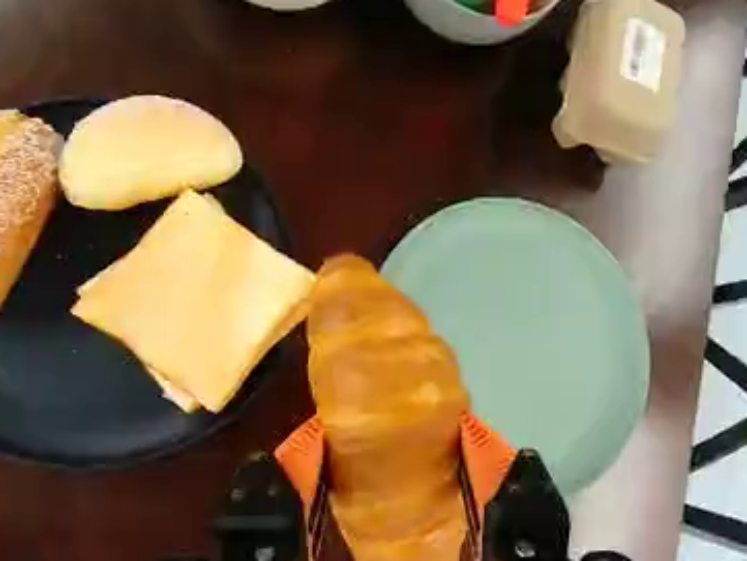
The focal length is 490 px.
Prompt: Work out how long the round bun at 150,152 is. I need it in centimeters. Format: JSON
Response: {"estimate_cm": 10.5}

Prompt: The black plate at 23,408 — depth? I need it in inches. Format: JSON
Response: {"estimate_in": 12.5}

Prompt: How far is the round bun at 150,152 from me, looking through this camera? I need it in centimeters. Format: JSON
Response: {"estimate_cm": 31.5}

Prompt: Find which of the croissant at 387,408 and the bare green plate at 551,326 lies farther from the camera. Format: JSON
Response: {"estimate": "bare green plate"}

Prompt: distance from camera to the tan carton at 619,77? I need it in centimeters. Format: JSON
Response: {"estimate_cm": 40.5}

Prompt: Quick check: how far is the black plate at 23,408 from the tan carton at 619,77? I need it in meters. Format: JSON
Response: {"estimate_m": 0.507}

